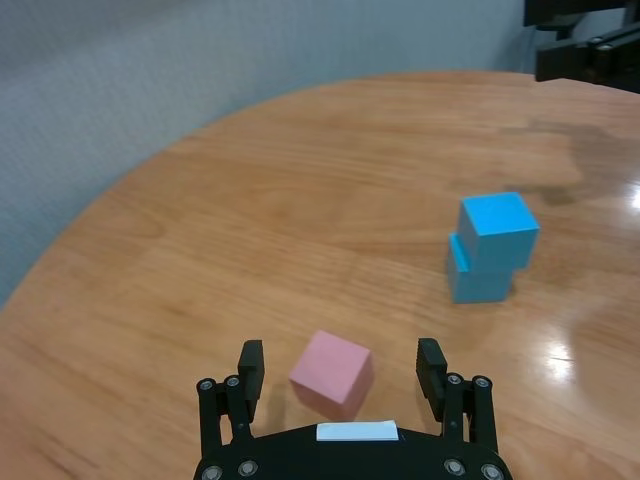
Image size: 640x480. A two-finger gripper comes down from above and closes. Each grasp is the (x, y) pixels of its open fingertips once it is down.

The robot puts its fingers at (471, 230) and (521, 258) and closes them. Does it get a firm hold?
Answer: No

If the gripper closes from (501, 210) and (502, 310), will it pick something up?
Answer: Yes

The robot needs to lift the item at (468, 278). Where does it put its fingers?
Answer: [[434, 256], [537, 247]]

